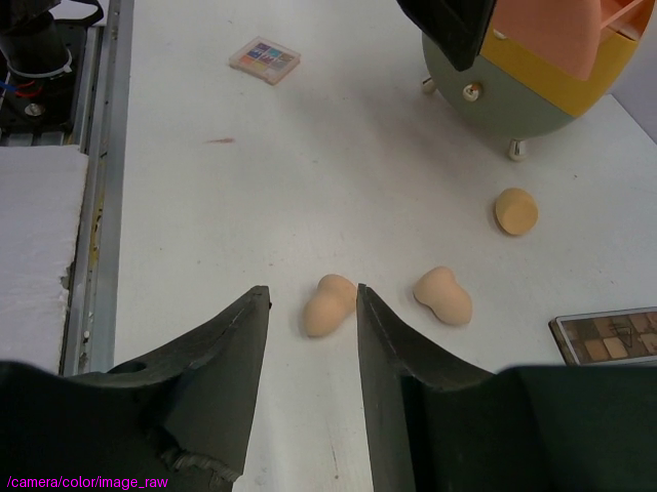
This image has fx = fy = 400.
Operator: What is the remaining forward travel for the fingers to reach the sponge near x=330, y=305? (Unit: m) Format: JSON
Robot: {"result_m": 0.092}
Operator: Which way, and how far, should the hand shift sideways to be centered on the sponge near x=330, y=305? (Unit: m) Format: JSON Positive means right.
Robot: {"right_m": 0.007}
